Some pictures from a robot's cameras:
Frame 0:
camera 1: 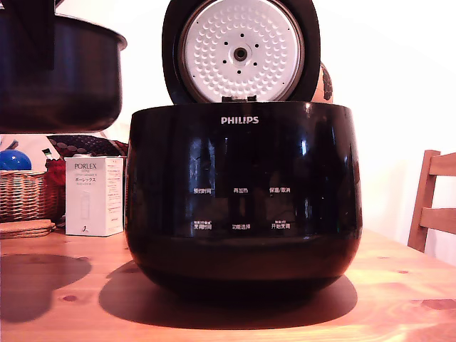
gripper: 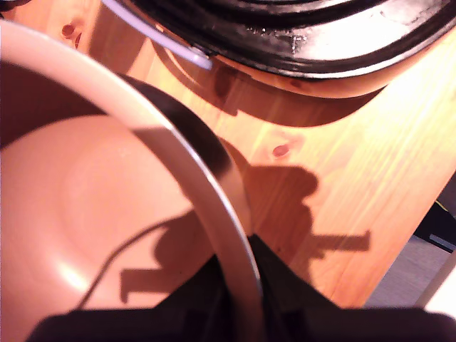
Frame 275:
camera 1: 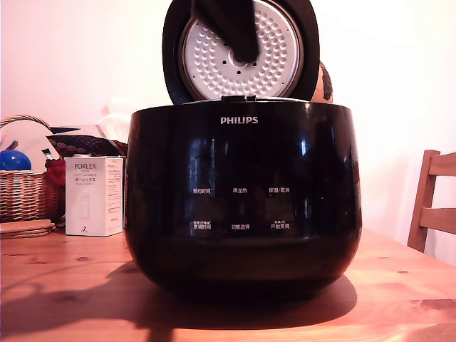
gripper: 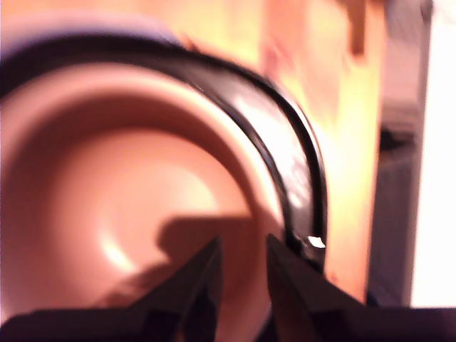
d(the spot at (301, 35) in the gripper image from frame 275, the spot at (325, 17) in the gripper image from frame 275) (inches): 1.4
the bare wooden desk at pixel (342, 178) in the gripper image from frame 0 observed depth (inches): 13.0
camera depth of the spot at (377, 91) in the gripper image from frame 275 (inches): 14.9
